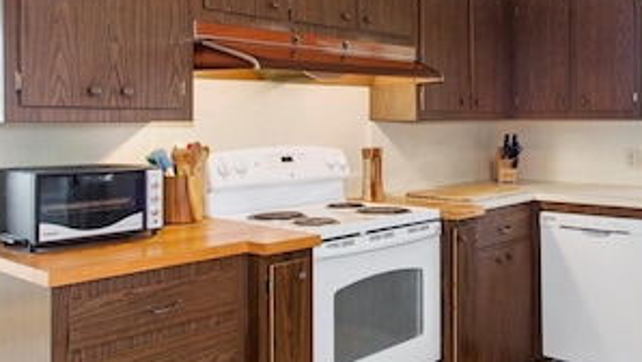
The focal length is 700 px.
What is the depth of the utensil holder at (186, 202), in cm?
264.6
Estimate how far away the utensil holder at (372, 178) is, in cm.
350.6
